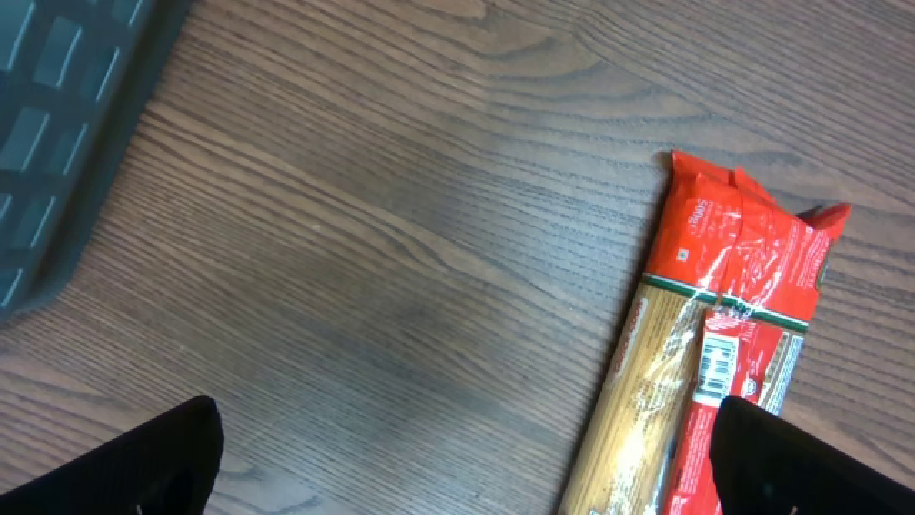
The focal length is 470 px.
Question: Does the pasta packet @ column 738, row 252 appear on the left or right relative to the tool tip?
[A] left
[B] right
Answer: B

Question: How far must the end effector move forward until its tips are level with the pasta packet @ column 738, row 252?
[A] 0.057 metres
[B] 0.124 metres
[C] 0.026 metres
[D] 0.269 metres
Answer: B

